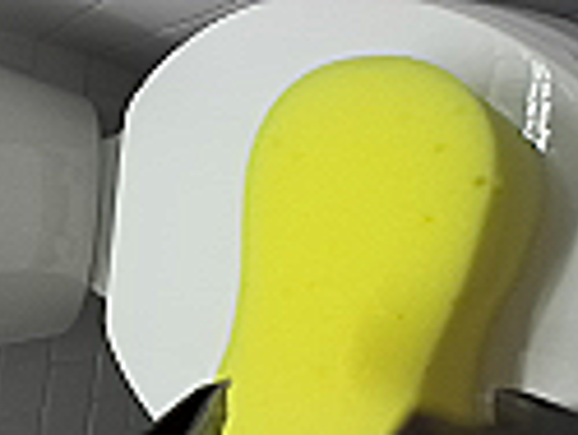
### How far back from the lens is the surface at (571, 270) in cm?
Its depth is about 14.8 cm.

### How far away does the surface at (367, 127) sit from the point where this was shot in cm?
It's about 15.0 cm away.

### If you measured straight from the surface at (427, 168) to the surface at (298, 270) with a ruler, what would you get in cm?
Straight line: 6.7 cm.

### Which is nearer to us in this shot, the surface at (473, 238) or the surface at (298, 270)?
The surface at (473, 238), by the look of it.

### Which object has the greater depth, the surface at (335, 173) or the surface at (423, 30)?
Farther: the surface at (423, 30)

